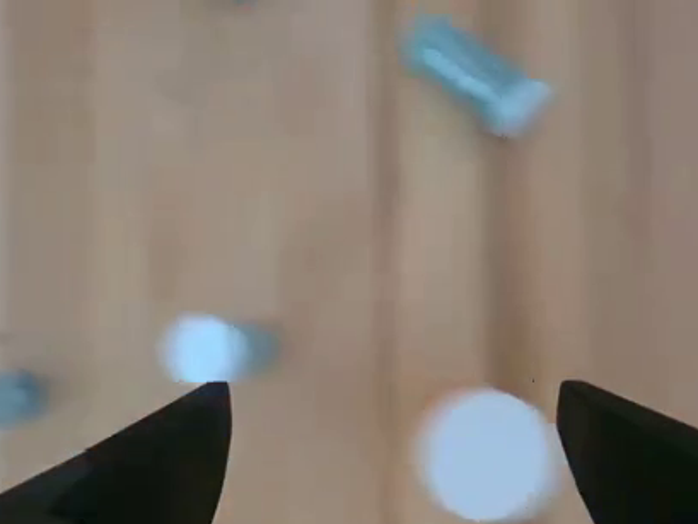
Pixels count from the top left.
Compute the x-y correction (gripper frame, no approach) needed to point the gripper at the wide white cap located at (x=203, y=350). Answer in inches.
2.4 left / 1.0 down
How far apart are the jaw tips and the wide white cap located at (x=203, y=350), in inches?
4.3
